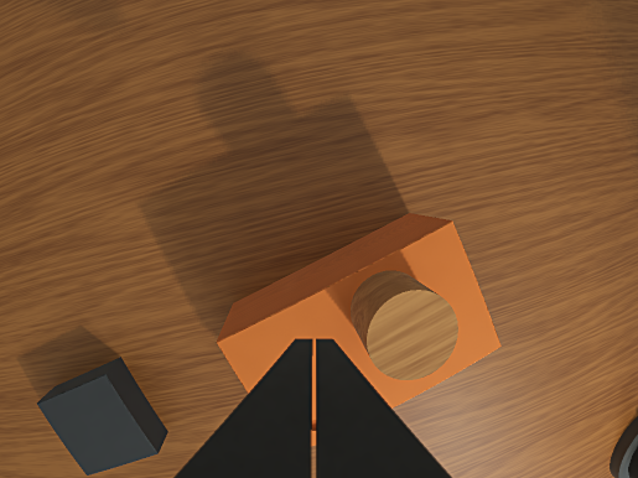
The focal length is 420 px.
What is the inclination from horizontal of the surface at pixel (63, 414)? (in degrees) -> 0°
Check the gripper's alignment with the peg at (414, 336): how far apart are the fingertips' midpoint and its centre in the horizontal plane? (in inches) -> 1.6 in
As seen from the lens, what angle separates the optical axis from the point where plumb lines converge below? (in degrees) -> 8°
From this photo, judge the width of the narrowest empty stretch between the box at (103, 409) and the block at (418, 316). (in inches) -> 3.6 in
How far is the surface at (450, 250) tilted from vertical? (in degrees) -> 90°
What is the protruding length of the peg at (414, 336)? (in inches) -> 1.6 in
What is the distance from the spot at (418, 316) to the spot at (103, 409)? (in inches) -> 8.3 in
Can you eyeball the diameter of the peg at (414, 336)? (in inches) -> 1.5 in
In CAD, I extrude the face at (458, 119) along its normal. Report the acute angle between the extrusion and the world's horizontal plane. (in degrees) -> 90°
